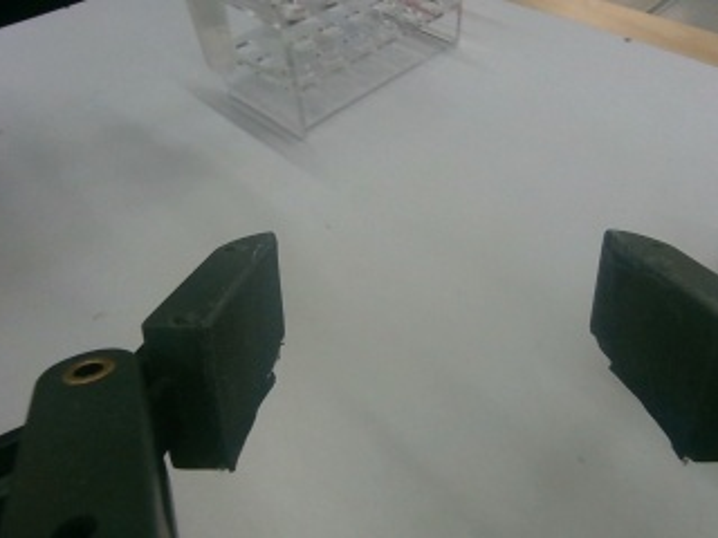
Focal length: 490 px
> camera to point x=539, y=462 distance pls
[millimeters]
170 millimeters.
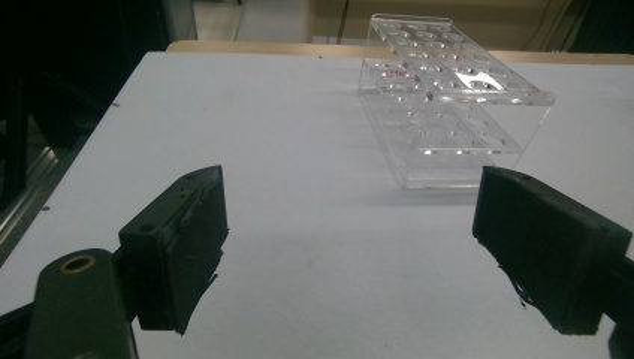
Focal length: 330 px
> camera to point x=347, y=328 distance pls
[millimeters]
152 millimeters.
